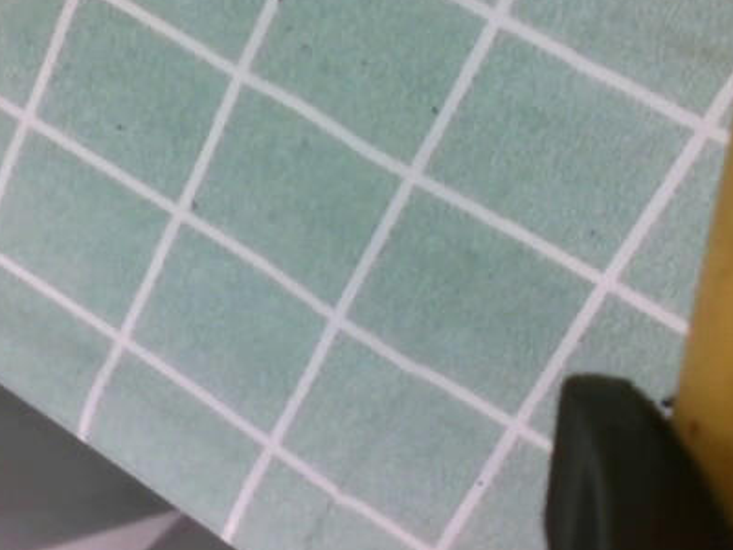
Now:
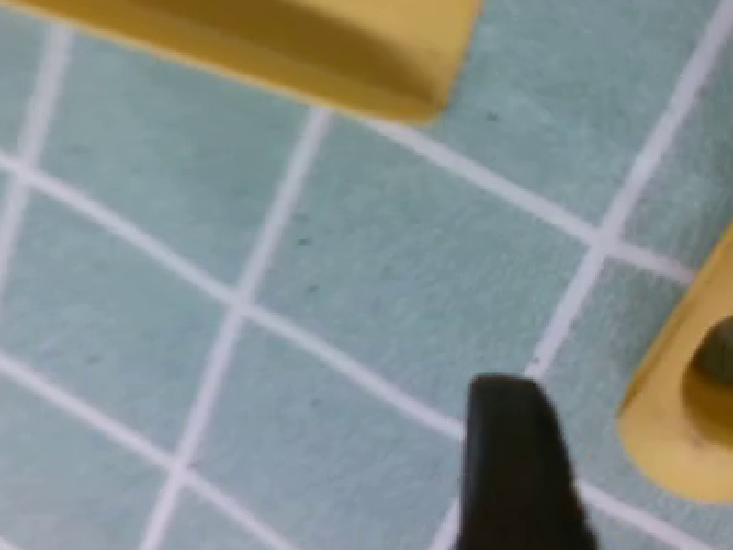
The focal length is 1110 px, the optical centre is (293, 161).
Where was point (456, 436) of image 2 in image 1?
[386, 175]
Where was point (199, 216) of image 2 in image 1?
[210, 11]
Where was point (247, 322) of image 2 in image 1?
[245, 89]
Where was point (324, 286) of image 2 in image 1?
[298, 63]
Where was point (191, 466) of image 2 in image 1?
[191, 207]
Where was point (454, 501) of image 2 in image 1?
[382, 225]
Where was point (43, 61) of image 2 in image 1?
out of view
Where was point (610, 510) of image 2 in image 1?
[491, 226]
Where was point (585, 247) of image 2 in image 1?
[482, 28]
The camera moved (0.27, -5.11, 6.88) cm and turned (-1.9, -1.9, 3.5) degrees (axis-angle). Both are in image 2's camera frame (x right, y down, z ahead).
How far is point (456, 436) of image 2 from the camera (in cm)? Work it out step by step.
Same point in image 1: (386, 175)
Lens distortion: small
Corrected for the turn = (386, 175) rotated by (1.9, 1.9, -3.5) degrees = (423, 131)
Disparity in y = 131 − 436 = -305 px
Pixels from centre = 131 − 161 = -30 px
Depth = (focal length × move down − pixels from centre × move ahead) ÷ disparity = (1110 × (-5.11) − (-30) × 6.88) ÷ (-305) = (-5672.1 − (-206.4)) ÷ (-305) = -5465.7 ÷ (-305) = 17.9 cm
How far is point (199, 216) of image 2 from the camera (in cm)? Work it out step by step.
Same point in image 1: (210, 11)
Lens distortion: small
Corrected for the turn = (210, 11) rotated by (1.9, 1.9, -3.5) degrees = (236, -22)
Disparity in y = -22 − 216 = -238 px
Pixels from centre = -22 − 161 = -183 px
Depth = (focal length × move down − pixels from centre × move ahead) ÷ disparity = (1110 × (-5.11) − (-183) × 6.88) ÷ (-238) = (-5672.1 − (-1259.04)) ÷ (-238) = -4413.06 ÷ (-238) = 18.5 cm
